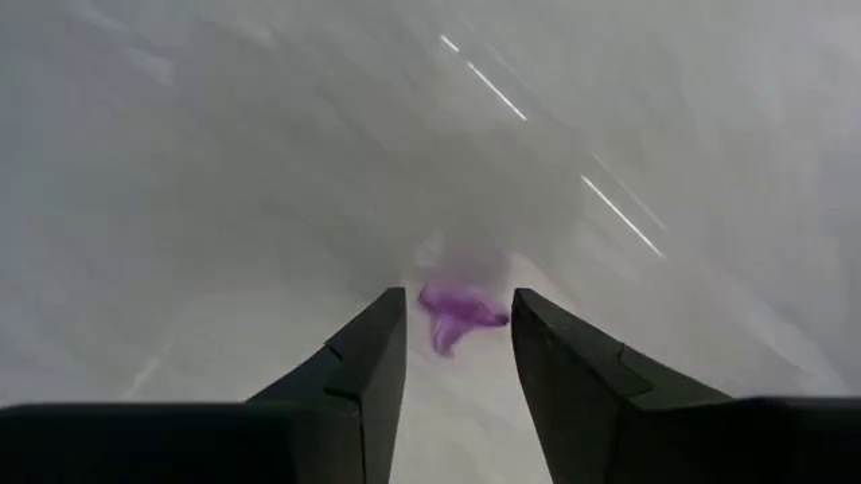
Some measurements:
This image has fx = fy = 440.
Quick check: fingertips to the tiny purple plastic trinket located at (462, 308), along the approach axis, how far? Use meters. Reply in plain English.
The forward distance from the fingertips along the gripper's axis to the tiny purple plastic trinket located at (462, 308) is 0.006 m.

